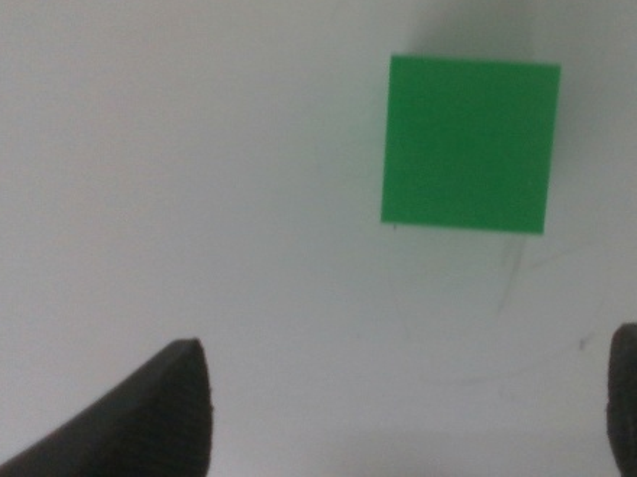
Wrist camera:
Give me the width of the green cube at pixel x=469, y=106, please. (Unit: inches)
1.9 in
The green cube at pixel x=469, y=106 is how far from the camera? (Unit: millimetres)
195 mm
